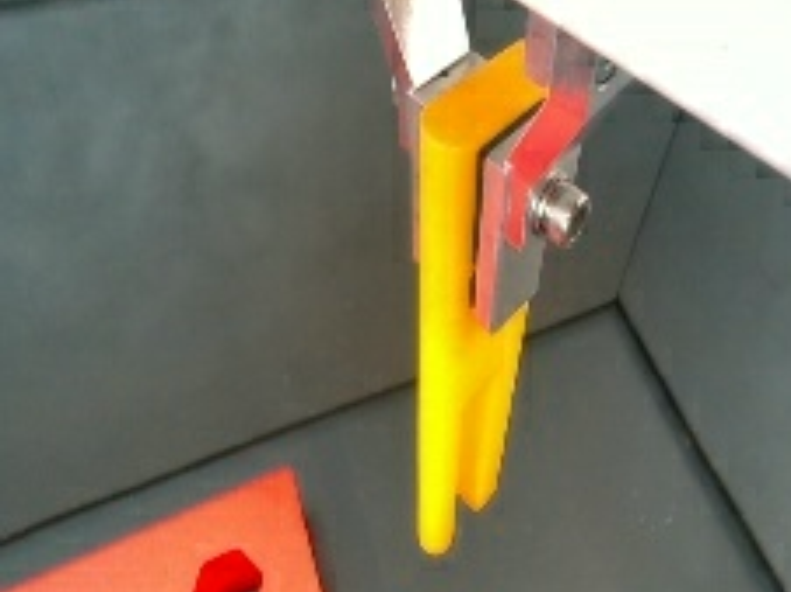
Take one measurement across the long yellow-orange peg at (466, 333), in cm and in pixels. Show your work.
Physical size ≈ 15.6 cm
Edge pixels: (453, 539), (483, 67)
Size in the image = √((483 - 453)² + (539 - 67)²) = 473 px
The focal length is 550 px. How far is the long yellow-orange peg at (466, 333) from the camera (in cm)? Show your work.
Distance = focal length · physical size / size in the image = 550 · 15.6 / 473 = 18.1 cm
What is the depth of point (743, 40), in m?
0.065
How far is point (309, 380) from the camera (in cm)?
36.3
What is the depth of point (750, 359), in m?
0.362
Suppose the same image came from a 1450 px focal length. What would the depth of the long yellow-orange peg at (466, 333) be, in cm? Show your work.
Distance = focal length · physical size / size in the image = 1450 · 15.6 / 473 = 47.8 cm
